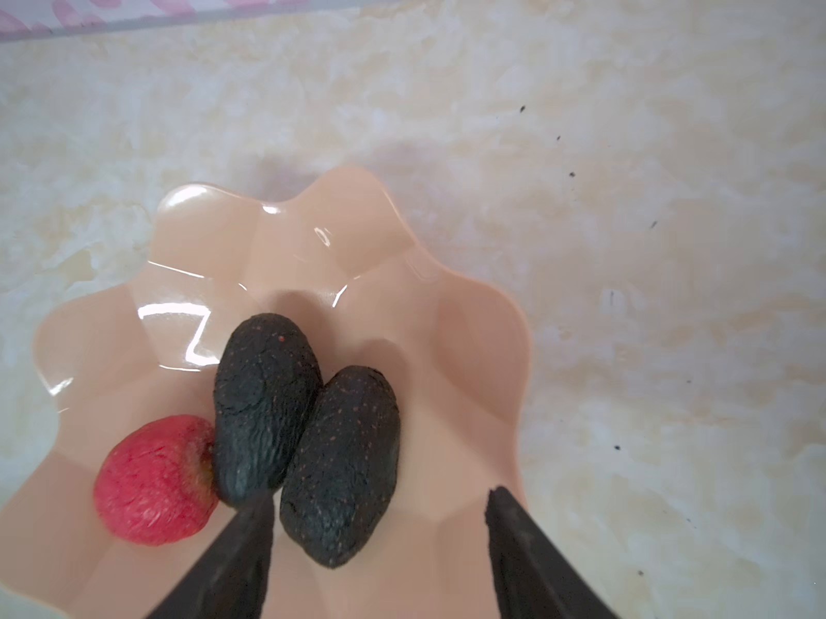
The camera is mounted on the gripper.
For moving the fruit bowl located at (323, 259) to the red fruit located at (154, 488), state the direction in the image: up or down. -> down
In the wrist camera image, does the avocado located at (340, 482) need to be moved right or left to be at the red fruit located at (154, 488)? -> left
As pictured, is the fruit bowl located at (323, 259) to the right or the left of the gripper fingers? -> left
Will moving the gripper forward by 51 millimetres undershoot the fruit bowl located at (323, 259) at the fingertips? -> yes
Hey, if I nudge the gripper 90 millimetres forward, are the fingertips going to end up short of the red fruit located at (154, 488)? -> no
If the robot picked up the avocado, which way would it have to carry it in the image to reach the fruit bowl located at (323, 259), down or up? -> up
